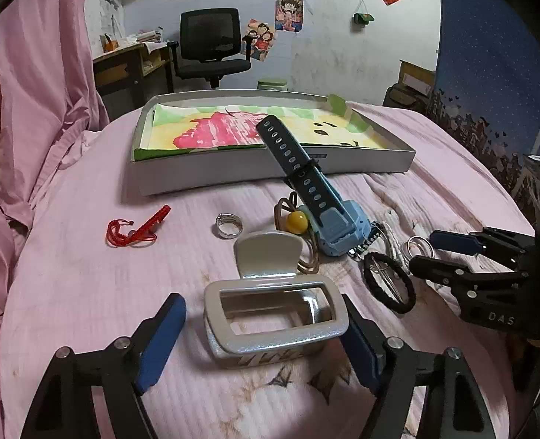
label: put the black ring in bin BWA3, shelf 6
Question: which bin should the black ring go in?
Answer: bin BWA3

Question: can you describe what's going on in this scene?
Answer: a table covered in pale pink cloth holds a cluster of small items, with a shallow box behind them. black gripper fingers come in from the bottom, and another black robotic hand reaches in from the right. an office chair and some furniture are in the background.

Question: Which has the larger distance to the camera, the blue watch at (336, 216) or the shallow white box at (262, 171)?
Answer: In this photo, of the blue watch at (336, 216) and the shallow white box at (262, 171), the more distant one is the shallow white box.

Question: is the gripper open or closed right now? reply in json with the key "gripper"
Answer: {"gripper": "open"}

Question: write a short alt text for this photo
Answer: black robotic fingers reaching toward small items on a pink cloth-covered table.

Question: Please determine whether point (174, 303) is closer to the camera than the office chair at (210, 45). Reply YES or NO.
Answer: YES

